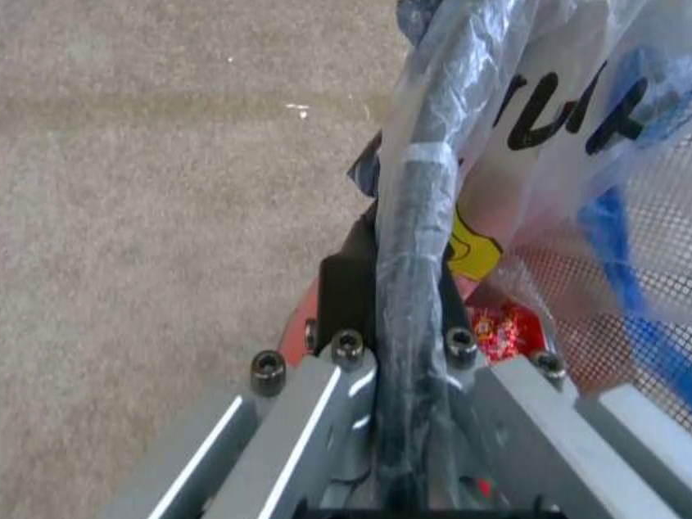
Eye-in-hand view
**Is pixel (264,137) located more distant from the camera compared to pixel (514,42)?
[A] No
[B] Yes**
[B]

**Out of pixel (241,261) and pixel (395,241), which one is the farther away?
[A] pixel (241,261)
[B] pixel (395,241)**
[A]

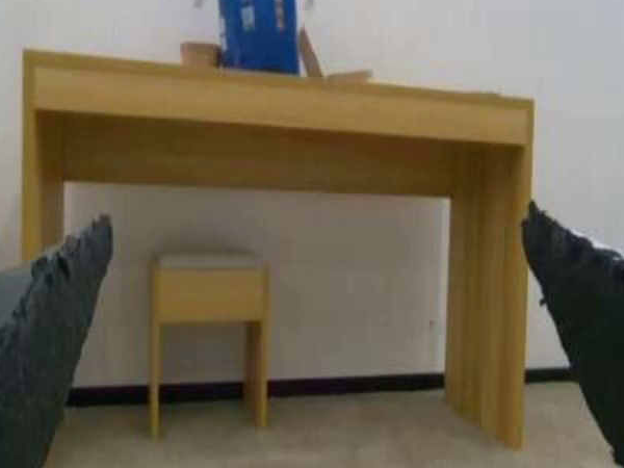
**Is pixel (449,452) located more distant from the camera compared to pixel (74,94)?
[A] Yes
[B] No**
[A]

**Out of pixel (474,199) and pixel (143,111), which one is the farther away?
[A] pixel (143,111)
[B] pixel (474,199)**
[B]

